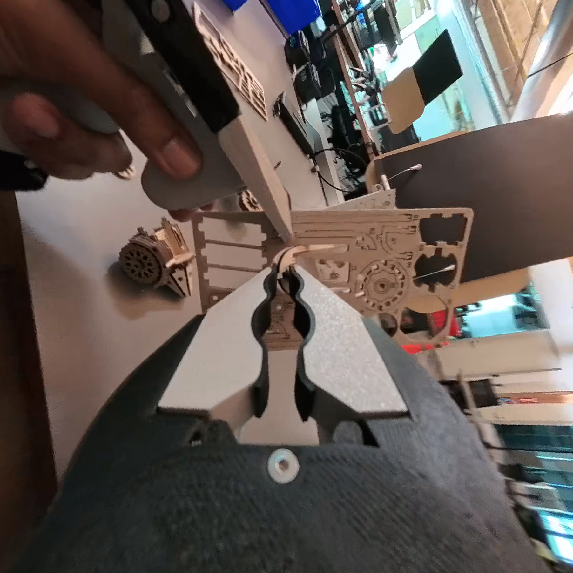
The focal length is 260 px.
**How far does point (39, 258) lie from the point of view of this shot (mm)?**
166

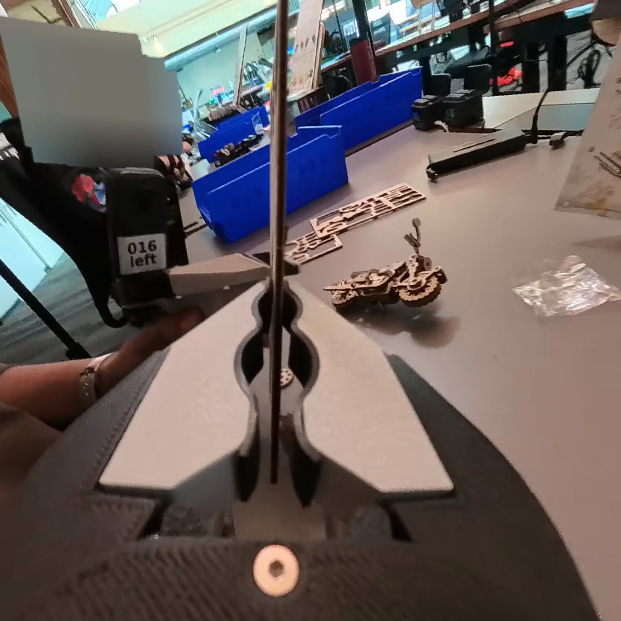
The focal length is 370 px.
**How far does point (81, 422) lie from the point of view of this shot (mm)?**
72

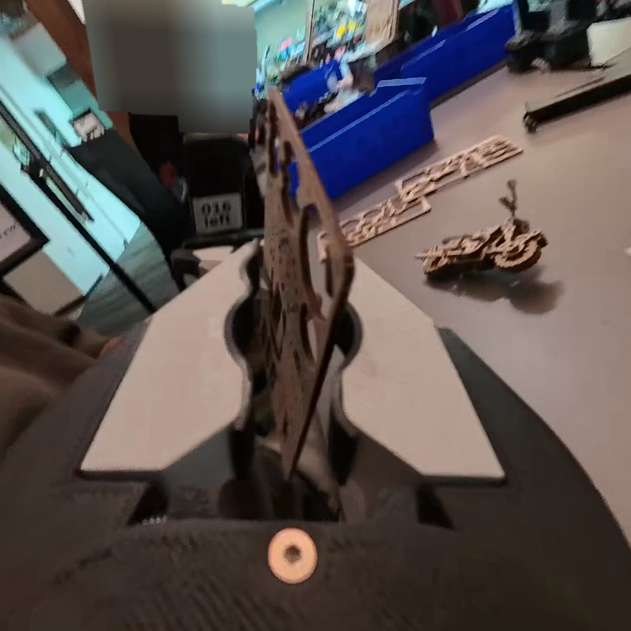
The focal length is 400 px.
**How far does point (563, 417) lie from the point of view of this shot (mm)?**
264

